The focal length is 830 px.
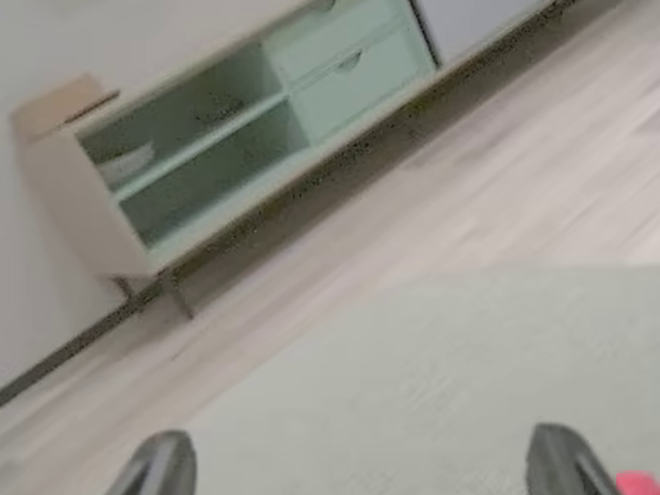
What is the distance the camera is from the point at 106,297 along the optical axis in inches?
87.29

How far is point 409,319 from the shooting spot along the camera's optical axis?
1.538 feet

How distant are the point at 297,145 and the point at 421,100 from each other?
2.493ft

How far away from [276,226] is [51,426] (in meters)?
0.861

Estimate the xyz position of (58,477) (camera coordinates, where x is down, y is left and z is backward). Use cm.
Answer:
(43.3, 51.5, -153.5)

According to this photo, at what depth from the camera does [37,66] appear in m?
2.128

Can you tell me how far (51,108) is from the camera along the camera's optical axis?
2062mm

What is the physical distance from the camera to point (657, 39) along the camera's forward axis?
87.29 inches

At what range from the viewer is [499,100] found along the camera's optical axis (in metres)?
2.411

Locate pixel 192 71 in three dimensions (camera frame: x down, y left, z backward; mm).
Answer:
(-393, 312, -2001)

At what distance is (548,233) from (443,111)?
1229 mm

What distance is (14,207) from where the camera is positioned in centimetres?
210.4

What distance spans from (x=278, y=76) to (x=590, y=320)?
180.1 centimetres

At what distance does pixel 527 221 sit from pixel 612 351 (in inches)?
48.40

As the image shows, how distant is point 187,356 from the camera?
177.1 cm

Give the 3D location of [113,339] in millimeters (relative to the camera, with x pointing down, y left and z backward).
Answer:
(239, 559, -2155)

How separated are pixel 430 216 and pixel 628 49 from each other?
84.0cm

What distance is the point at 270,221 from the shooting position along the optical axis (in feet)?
8.007
